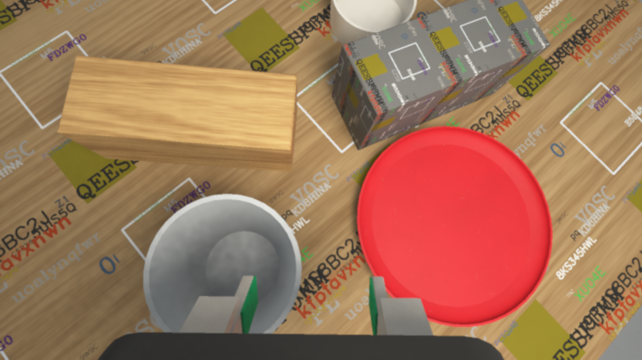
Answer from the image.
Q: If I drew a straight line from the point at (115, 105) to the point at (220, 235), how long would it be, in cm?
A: 11.2 centimeters
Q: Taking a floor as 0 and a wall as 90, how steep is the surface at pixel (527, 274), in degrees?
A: 24 deg
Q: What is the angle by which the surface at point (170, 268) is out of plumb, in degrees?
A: 10 deg
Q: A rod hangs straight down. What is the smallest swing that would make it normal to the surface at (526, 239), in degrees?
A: 2 deg
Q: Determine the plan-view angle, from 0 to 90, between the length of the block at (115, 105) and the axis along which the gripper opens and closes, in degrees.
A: 3 deg
